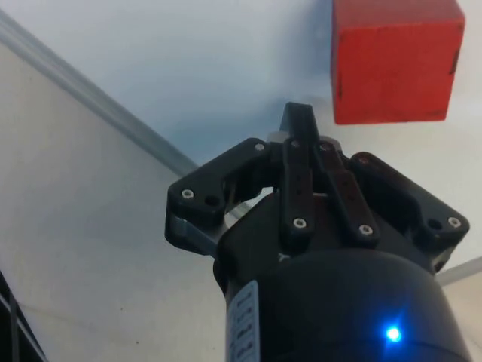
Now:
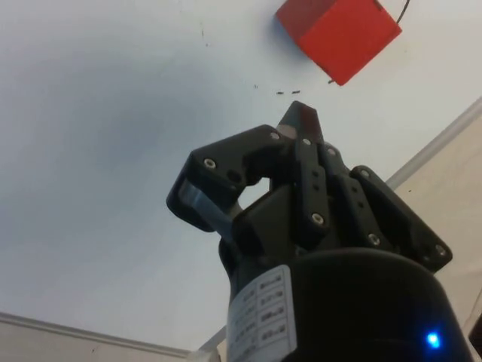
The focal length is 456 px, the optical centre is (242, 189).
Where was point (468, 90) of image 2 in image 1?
out of view
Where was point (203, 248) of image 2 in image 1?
out of view
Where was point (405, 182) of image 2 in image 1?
out of view
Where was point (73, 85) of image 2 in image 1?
out of view
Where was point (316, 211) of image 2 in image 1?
moved
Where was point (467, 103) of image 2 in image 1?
out of view
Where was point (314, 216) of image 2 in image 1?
moved
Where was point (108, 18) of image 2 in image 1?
out of view
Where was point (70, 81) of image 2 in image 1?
out of view
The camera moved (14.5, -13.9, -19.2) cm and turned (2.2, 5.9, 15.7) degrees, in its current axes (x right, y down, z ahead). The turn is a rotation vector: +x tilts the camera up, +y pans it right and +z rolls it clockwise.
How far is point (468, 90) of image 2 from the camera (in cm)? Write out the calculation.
Same point in image 1: out of view, so can't triangulate
Depth by eye ≈ 39.6 cm
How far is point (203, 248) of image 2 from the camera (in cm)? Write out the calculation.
Same point in image 1: out of view, so can't triangulate
Depth by eye ≈ 47.4 cm
